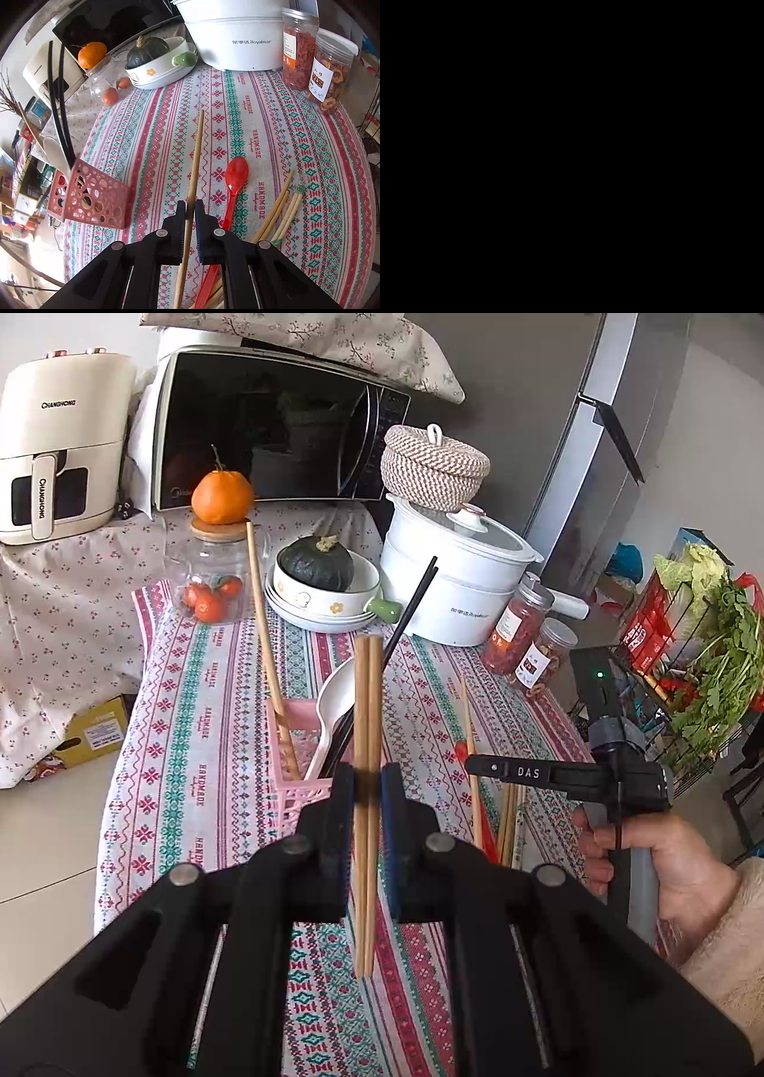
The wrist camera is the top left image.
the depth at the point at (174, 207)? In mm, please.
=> Somewhere near 171 mm.
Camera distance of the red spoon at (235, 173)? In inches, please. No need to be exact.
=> Somewhere near 6 in.
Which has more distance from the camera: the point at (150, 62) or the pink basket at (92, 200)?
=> The point at (150, 62) is the more distant one.
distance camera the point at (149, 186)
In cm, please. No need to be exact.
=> 19 cm, roughly.
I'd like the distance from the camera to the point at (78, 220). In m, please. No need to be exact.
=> Close to 0.11 m.
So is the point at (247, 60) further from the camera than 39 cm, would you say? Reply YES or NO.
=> NO
